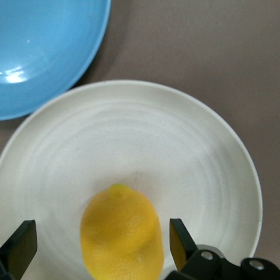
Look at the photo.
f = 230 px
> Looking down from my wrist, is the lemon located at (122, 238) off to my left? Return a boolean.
false
